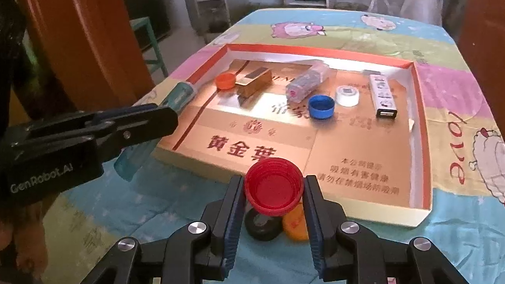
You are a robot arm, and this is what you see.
Using only one horizontal arrow key, which one, left or right, walks a crosshair from the white cap at pixel (x=348, y=96) onto the orange lid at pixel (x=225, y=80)?
=> left
In photo terms, if a rope tied to the white cap at pixel (x=348, y=96) is pulled rightwards, does the white cap at pixel (x=348, y=96) move away from the centre or toward the centre?
=> away from the centre
Suppose you tipped the photo onto its side so its top edge faced right. Which of the white cap at pixel (x=348, y=96) or the red cap at pixel (x=272, y=182) would sit nearer the right edge?
=> the white cap
Applying a synthetic depth-of-field filter focused right near the lens, which would lose more detail, the orange lid or the red cap at pixel (x=272, y=182)?
=> the orange lid
If the gripper always grabs whichever remaining object is closest to the camera, would it grab the orange lid later than the red cap at pixel (x=272, y=182)?
=> yes
